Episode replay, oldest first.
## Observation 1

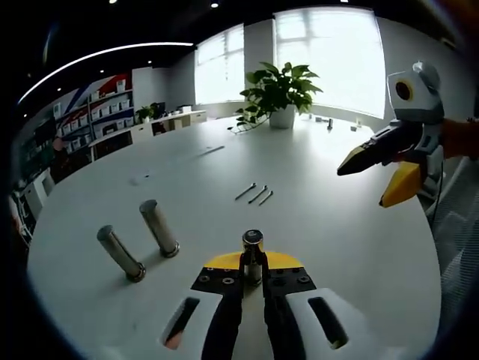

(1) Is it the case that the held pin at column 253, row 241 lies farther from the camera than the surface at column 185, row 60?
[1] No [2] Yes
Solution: 1
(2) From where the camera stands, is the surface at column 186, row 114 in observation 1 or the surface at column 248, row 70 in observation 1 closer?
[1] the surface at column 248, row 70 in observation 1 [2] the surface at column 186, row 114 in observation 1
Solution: 1
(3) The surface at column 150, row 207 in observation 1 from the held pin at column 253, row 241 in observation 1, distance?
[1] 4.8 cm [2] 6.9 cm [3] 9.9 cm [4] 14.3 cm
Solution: 3
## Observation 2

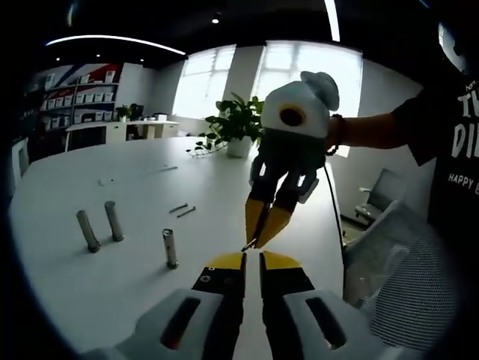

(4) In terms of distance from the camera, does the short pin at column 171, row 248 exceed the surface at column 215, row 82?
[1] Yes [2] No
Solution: 2
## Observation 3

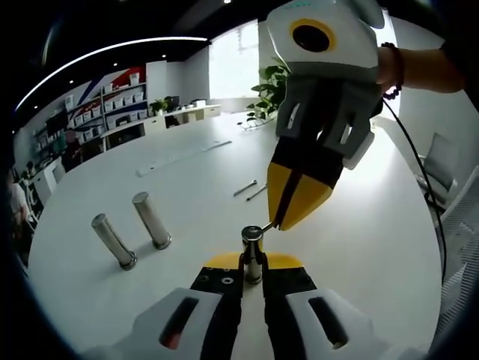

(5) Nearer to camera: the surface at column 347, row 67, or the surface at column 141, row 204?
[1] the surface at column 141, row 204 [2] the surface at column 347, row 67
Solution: 2
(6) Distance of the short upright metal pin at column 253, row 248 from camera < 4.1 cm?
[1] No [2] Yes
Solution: 1
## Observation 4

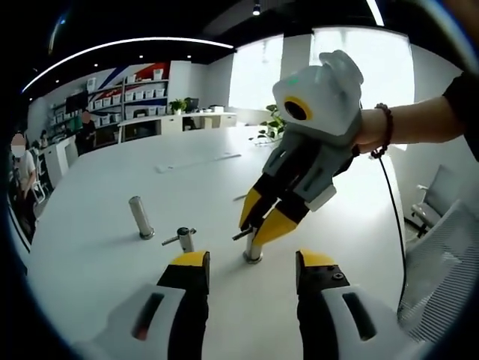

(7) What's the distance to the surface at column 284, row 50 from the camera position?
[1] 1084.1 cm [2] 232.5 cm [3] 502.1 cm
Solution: 2
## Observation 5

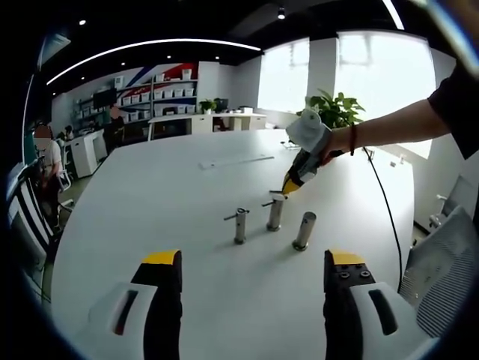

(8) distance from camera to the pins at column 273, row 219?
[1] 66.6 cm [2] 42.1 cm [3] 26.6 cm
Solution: 3
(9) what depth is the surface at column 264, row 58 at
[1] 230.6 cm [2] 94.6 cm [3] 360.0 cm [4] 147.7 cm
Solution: 3
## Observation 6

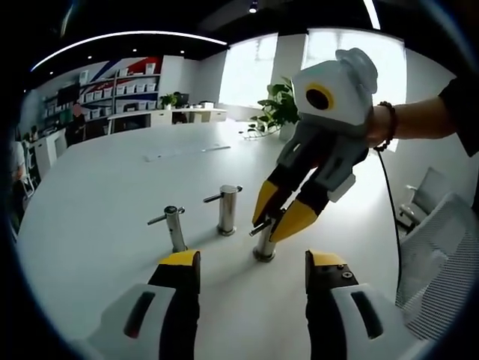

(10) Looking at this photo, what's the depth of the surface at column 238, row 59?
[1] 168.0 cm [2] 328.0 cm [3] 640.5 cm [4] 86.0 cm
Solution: 2
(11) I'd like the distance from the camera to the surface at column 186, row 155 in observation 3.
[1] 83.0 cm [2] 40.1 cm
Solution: 2
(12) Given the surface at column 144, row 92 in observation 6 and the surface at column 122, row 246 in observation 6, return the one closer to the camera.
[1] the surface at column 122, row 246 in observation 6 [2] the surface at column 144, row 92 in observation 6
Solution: 1
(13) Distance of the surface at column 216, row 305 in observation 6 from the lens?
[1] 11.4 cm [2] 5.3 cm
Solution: 1
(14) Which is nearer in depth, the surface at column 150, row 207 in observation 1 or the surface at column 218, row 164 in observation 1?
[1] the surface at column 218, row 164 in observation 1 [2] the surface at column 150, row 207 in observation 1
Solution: 2
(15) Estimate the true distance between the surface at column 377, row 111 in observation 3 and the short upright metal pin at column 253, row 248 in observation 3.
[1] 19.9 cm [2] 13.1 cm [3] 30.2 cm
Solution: 2
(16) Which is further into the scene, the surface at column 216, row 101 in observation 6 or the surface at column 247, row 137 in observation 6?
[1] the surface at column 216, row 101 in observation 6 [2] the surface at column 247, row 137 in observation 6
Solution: 1
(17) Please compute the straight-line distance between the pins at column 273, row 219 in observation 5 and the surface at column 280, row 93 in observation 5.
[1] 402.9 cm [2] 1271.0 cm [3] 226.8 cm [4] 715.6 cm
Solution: 1
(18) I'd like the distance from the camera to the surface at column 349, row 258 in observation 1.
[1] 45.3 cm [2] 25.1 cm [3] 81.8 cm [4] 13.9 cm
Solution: 4
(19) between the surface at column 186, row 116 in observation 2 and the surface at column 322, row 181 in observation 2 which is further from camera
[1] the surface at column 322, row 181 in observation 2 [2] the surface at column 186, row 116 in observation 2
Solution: 2
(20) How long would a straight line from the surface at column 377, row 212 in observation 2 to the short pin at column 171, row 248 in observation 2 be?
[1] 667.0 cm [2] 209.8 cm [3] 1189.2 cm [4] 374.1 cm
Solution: 2
